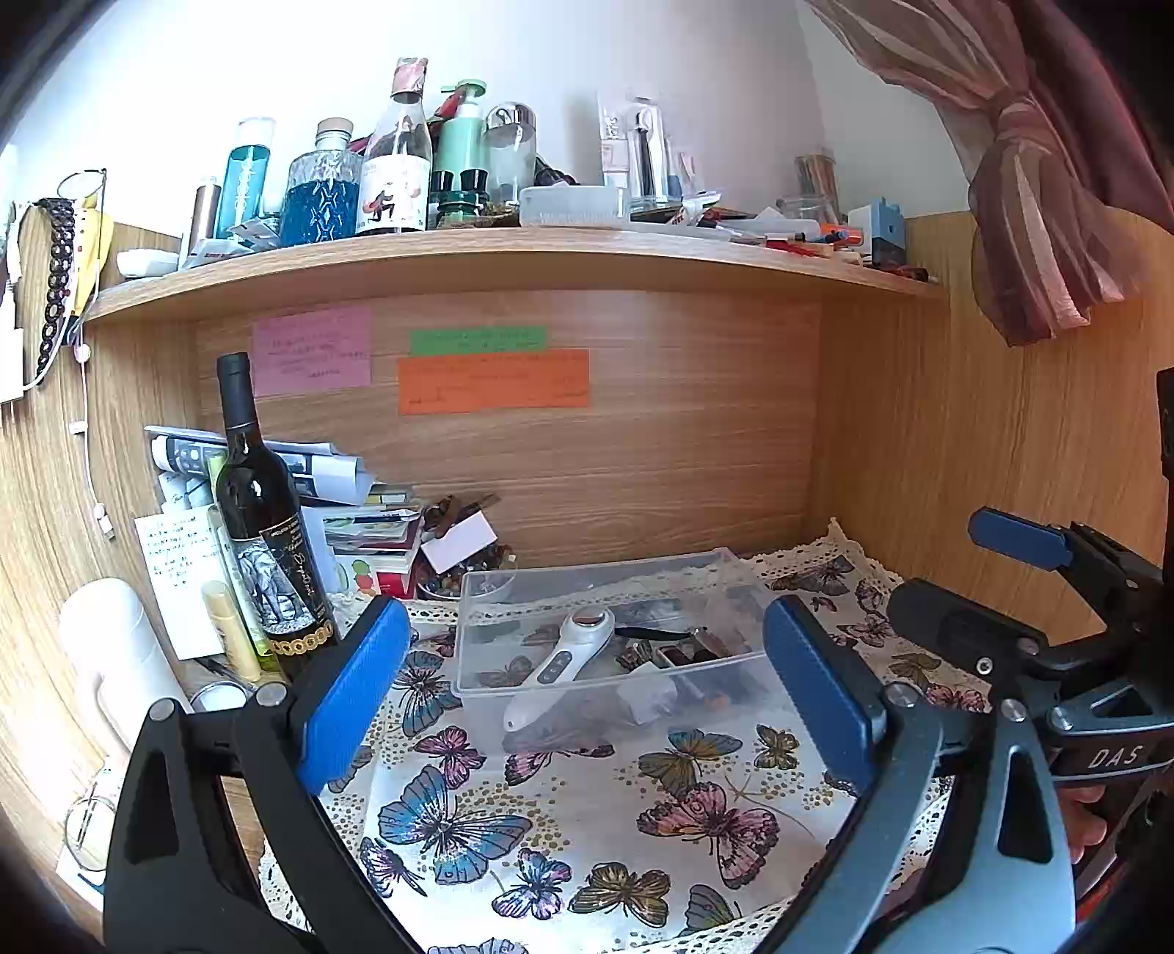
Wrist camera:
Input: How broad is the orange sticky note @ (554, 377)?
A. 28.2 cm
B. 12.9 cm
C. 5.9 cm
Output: C
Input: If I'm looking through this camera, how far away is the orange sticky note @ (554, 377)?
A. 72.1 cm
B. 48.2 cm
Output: B
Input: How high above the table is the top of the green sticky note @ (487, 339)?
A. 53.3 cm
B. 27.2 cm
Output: B
